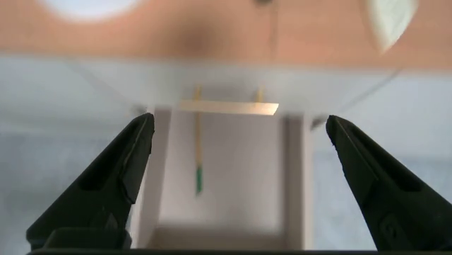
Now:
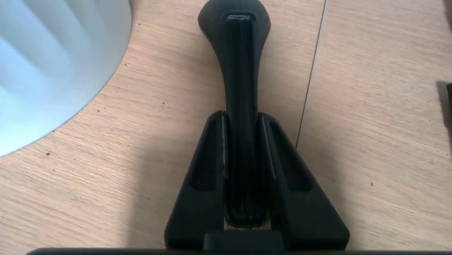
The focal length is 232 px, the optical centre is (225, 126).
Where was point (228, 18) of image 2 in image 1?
out of view
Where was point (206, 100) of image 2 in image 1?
out of view
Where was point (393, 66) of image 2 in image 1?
out of view
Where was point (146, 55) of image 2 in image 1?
out of view
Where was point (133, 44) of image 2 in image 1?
out of view
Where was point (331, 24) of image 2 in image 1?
out of view
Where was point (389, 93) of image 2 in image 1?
out of view
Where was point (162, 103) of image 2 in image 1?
out of view
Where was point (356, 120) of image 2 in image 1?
out of view
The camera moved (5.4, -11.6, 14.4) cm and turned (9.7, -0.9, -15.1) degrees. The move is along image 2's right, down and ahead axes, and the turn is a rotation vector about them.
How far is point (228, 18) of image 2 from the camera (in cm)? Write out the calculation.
Same point in image 1: out of view, so can't triangulate
Depth by eye ≈ 13.9 cm
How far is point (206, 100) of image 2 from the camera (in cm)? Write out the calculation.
Same point in image 1: out of view, so can't triangulate
Depth by eye ≈ 15.7 cm
